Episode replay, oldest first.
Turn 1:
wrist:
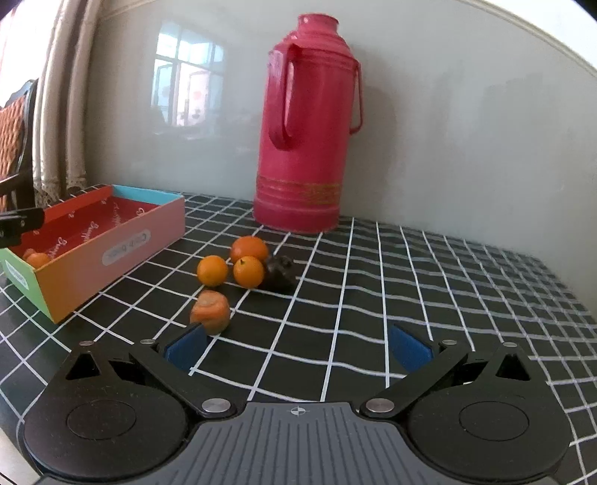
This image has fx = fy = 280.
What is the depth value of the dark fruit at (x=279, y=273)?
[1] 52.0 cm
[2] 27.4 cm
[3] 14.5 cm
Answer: 2
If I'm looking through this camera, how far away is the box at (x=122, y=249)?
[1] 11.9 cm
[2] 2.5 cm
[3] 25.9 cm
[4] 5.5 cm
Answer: 3
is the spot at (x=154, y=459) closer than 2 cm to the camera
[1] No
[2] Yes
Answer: 1
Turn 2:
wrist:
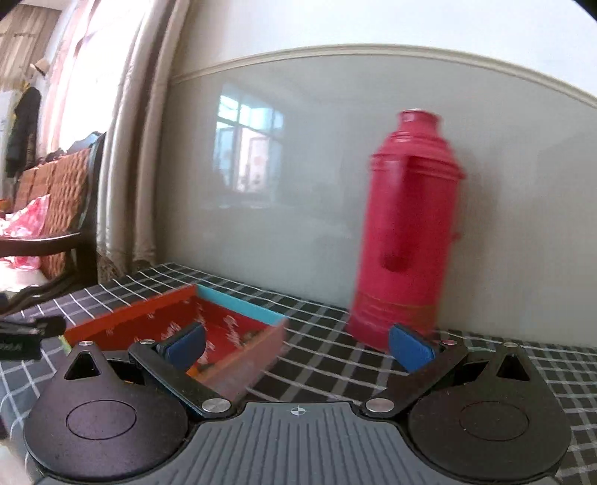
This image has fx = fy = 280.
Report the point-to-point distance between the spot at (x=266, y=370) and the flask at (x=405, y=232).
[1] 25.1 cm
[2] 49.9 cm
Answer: 1
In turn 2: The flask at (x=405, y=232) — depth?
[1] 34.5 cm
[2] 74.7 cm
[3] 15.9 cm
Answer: 1
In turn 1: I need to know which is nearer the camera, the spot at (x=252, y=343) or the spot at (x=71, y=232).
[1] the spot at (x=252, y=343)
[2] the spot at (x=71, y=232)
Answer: 1
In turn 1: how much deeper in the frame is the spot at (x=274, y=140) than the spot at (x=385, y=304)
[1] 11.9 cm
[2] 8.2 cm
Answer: 2
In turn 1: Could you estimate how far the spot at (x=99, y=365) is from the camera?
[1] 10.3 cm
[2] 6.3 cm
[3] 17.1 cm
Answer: 2
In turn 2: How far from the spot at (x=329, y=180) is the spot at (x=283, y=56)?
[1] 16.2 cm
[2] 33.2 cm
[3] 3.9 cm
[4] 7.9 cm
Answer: 2
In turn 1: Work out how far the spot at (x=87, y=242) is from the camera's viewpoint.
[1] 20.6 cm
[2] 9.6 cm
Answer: 1
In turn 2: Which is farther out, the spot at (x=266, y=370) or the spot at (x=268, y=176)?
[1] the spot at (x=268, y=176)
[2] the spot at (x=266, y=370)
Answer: 1
